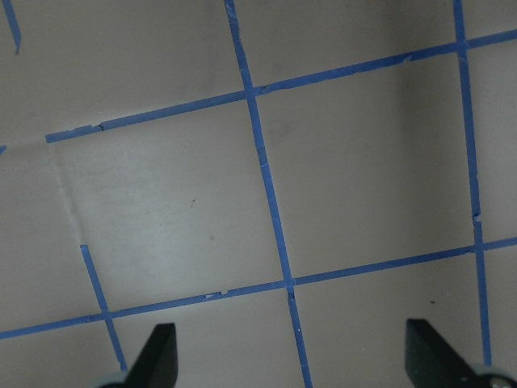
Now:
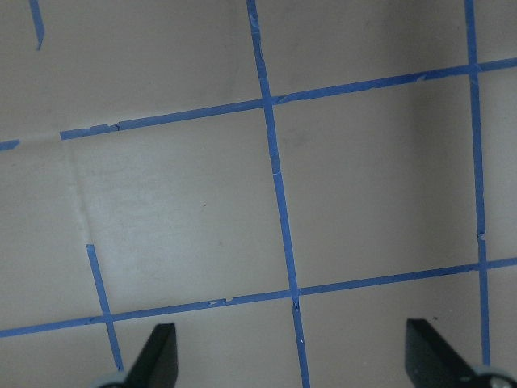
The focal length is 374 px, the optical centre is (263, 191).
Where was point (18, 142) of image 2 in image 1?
[5, 148]
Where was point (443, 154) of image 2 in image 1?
[434, 137]
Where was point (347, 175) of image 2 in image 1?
[336, 163]
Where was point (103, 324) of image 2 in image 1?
[103, 321]
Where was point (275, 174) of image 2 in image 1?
[262, 166]
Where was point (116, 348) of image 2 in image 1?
[117, 344]
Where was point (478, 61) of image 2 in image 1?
[466, 38]
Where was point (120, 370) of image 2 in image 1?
[122, 366]
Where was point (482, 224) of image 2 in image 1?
[477, 205]
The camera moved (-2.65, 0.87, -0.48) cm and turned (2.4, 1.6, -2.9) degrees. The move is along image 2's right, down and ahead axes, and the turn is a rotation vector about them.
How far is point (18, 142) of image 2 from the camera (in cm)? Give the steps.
Match in image 1: (5, 148)
Lens distortion: small
Without the rotation = (5, 148) rotated by (-2.4, -1.6, 2.9) degrees = (-7, 150)
Shift in x = -7 - 18 = -25 px
Pixels from centre = -7 - 263 = -270 px
Depth = (focal length * move right - pixels from centre * move ahead) / shift = (374 * (-2.65) - (-270) * (-0.48)) / (-25) = (-991.1 - 129.6) / (-25) = -1120.7 / (-25) = 44.8 cm
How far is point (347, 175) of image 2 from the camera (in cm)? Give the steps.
Match in image 1: (336, 163)
Lens distortion: small
Without the rotation = (336, 163) rotated by (-2.4, -1.6, 2.9) degrees = (326, 182)
Shift in x = 326 - 347 = -21 px
Pixels from centre = 326 - 263 = 63 px
Depth = (focal length * move right - pixels from centre * move ahead) / shift = (374 * (-2.65) - 63 * (-0.48)) / (-21) = (-991.1 - (-30.24)) / (-21) = -960.86 / (-21) = 45.8 cm
